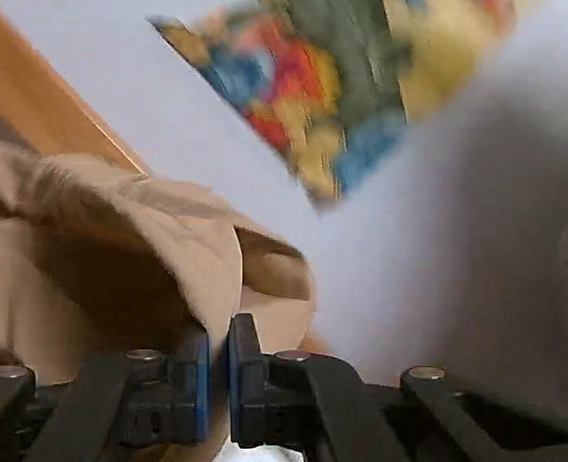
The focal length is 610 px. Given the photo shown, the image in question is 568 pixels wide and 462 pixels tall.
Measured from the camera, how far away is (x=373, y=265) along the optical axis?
58.8 centimetres

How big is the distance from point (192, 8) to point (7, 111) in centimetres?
19.7

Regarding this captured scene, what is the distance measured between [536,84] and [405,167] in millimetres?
168

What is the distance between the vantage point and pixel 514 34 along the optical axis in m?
0.575

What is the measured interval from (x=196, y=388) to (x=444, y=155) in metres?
0.519

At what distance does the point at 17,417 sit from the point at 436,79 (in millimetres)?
553

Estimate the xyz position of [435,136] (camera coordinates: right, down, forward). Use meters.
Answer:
(0.148, -0.089, 0.579)

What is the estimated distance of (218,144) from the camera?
55.9 cm

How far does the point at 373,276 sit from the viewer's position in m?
0.589

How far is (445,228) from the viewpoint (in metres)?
0.591

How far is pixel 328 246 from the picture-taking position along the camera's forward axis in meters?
0.581

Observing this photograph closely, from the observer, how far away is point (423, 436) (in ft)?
0.272

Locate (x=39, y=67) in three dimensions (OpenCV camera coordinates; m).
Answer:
(-0.201, -0.134, 0.466)

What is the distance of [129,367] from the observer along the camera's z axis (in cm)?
9.6

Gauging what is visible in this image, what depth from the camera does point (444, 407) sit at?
8.3 centimetres

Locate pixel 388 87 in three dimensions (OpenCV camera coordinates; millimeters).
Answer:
(101, -134, 569)

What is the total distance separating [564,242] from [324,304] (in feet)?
0.757

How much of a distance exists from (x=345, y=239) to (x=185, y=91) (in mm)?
203
